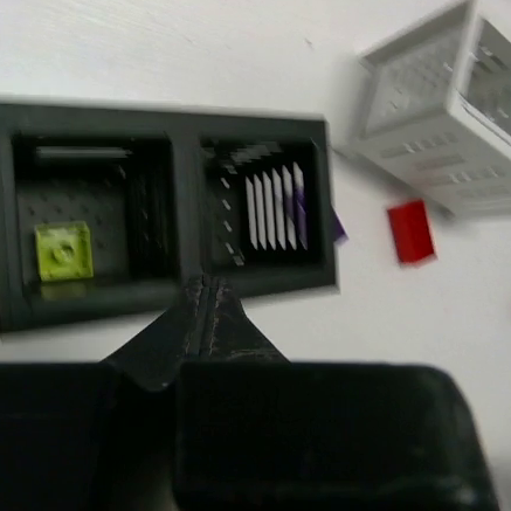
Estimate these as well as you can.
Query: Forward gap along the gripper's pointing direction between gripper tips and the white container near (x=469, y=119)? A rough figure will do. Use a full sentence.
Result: In the gripper's forward direction, the gap from the tips to the white container near (x=469, y=119) measures 20 centimeters.
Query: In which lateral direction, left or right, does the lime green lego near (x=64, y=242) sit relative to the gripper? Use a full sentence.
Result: The lime green lego near (x=64, y=242) is positioned to the gripper's left.
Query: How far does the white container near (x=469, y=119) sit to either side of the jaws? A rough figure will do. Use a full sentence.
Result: With respect to the gripper tips, the lateral displacement of the white container near (x=469, y=119) is 18 centimeters to the right.
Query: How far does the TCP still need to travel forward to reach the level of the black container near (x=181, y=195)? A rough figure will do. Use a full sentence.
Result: Along the gripper's pointing direction, the black container near (x=181, y=195) lies ahead of the fingertips by 9 centimeters.
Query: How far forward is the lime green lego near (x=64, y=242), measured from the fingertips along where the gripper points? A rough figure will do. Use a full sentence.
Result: The forward offset of the lime green lego near (x=64, y=242) from the gripper's fingertips along the gripper's pointing direction is 10 centimeters.
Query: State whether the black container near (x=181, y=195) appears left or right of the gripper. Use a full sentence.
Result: Relative to the gripper, the black container near (x=181, y=195) is on the left.
